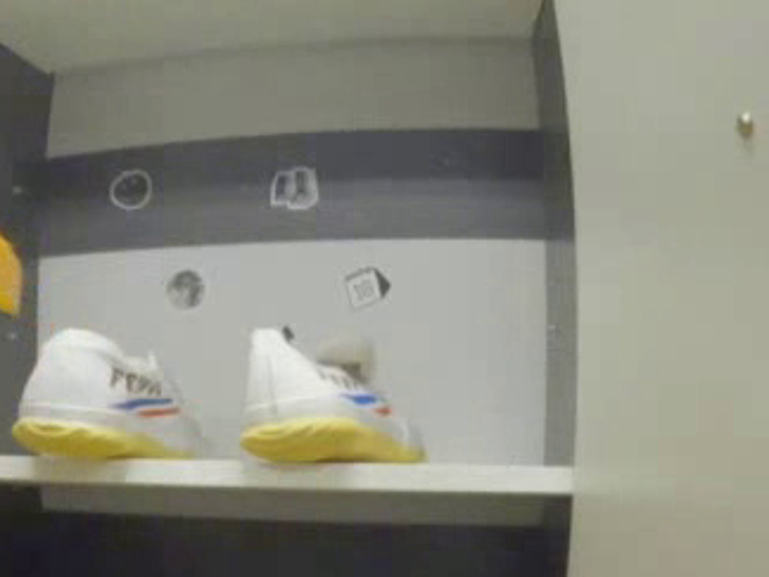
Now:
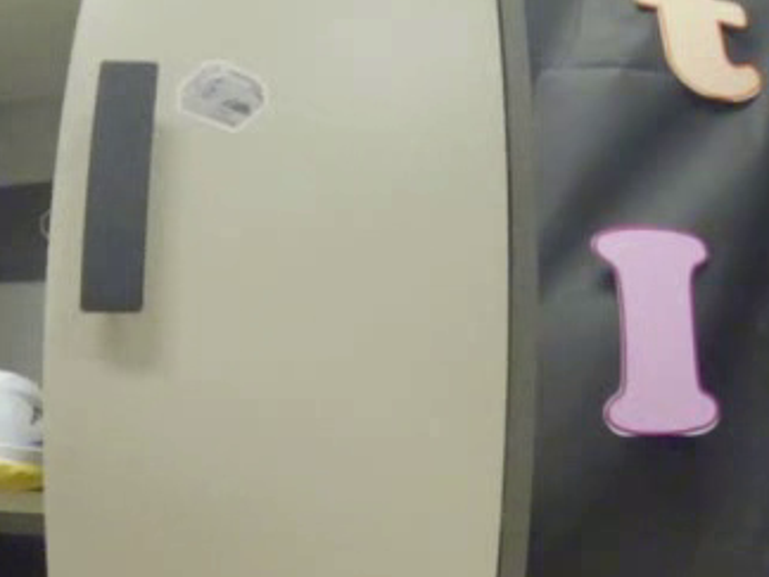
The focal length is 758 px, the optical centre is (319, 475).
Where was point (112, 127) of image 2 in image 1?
moved
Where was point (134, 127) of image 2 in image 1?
moved
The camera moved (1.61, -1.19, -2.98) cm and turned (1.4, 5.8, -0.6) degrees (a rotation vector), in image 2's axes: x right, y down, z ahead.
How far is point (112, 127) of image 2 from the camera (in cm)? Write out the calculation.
Same point in image 1: it moved, so can't triangulate
Estimated depth ≈ 33.3 cm
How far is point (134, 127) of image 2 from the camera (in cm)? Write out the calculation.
Same point in image 1: it moved, so can't triangulate
Estimated depth ≈ 33.4 cm
